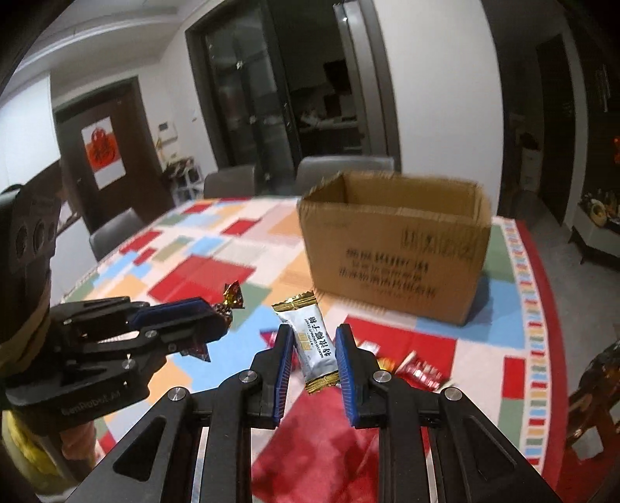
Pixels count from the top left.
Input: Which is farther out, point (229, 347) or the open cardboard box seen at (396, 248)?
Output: Point (229, 347).
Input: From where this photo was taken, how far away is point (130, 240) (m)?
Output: 0.892 meters.
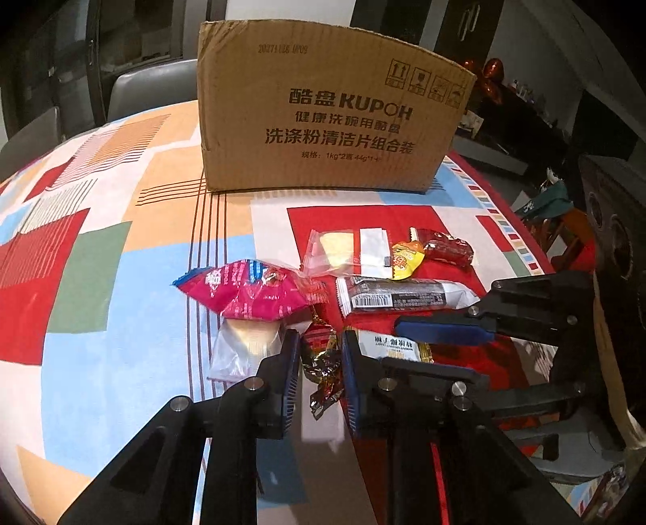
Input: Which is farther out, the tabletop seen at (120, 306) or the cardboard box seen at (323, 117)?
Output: The cardboard box.
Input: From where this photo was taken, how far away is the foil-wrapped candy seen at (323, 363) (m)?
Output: 0.121 meters.
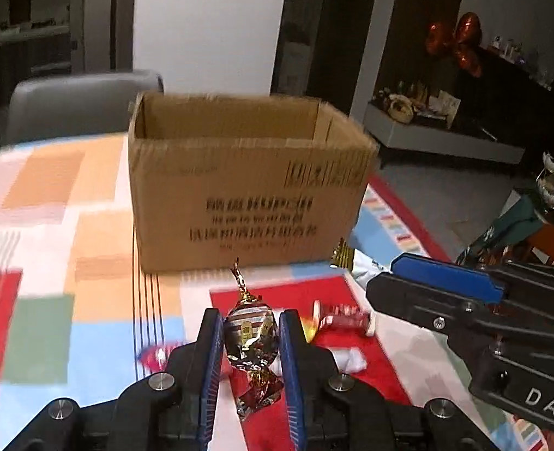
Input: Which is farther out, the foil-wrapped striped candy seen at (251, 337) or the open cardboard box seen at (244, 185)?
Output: The open cardboard box.
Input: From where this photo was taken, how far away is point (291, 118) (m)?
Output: 0.417 meters.
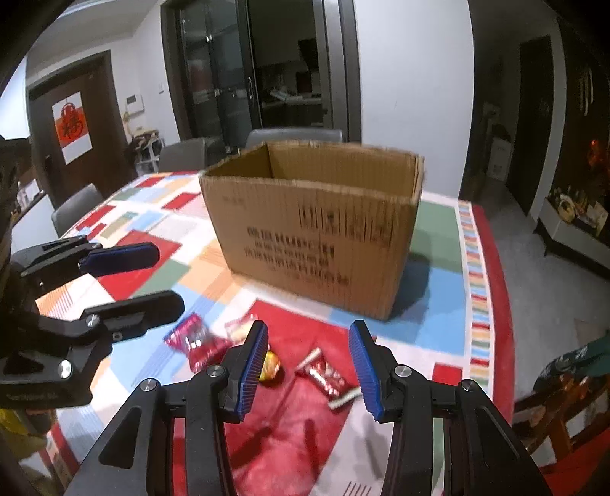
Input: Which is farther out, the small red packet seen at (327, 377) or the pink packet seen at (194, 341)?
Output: The pink packet.
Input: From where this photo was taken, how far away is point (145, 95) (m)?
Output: 1.415 meters.
